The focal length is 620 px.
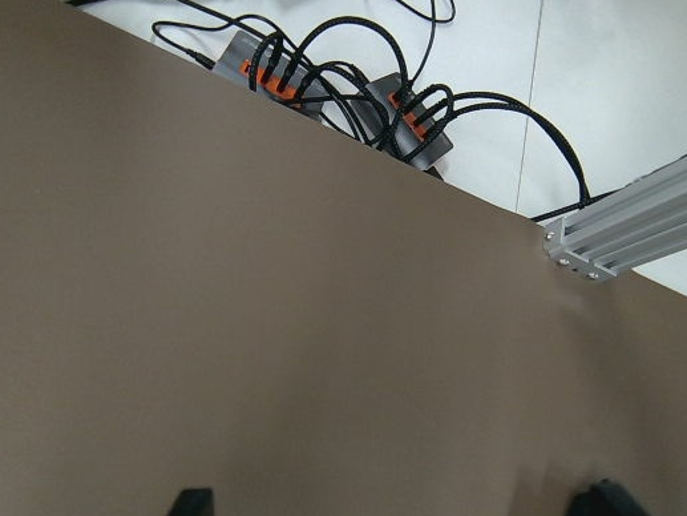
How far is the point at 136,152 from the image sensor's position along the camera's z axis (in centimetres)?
40.7

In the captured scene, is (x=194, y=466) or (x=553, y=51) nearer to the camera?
(x=194, y=466)

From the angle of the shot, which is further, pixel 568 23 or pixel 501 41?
pixel 568 23

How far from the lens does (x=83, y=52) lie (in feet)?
1.353

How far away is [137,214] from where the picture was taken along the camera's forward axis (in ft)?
1.292

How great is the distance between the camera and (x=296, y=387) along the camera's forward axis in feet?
1.303

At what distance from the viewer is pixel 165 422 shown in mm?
356

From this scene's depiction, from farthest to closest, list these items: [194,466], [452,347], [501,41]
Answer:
[501,41] > [452,347] > [194,466]

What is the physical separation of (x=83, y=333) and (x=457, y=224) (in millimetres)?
296

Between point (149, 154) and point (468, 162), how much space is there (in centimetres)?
34.6

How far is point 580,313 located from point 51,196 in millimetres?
419

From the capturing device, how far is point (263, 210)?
0.434 meters

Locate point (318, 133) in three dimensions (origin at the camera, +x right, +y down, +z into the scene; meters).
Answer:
(-0.019, -0.095, 0.475)

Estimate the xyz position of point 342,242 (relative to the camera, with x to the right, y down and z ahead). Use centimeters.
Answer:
(-0.1, -1.1, 45.2)

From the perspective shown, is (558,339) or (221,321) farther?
(558,339)

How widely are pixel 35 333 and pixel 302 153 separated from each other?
0.219 meters

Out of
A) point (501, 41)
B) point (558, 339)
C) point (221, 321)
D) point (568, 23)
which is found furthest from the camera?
point (568, 23)

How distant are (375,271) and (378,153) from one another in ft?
0.330

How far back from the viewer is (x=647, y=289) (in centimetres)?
57.4

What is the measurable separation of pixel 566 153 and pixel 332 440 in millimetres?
339

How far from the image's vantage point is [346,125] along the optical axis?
55.0 cm

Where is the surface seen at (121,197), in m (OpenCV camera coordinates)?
(-0.140, -0.038, 0.393)

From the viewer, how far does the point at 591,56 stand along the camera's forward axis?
0.802m
